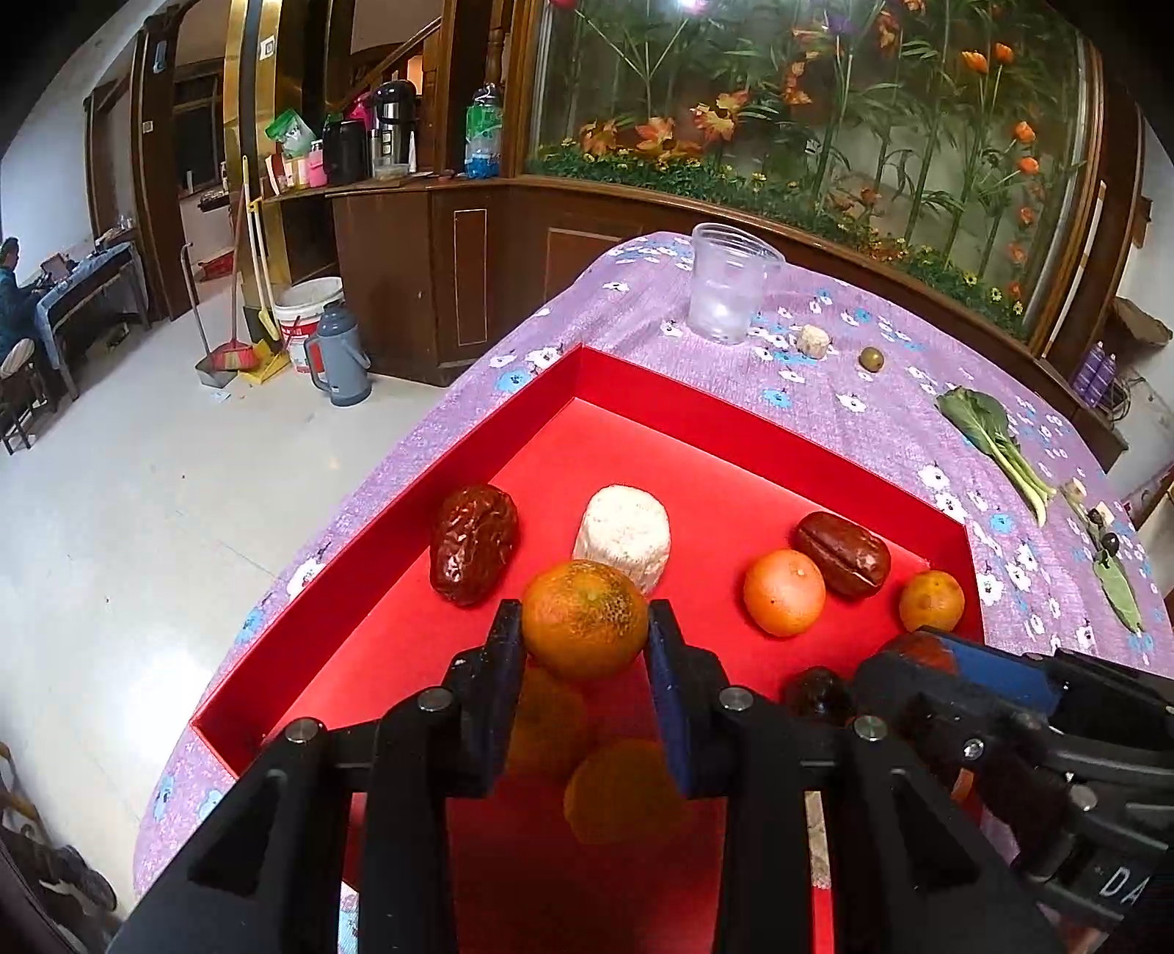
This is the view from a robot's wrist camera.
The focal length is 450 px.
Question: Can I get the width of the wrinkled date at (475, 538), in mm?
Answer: Approximately 28 millimetres.

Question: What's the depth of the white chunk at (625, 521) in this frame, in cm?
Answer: I'd estimate 15.1 centimetres.

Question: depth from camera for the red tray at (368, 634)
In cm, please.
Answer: Maybe 13.6 centimetres.

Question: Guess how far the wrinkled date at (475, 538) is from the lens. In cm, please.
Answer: 14.5 centimetres, roughly.

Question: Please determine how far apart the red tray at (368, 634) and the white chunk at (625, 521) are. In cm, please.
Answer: I'd say 9.7 centimetres.

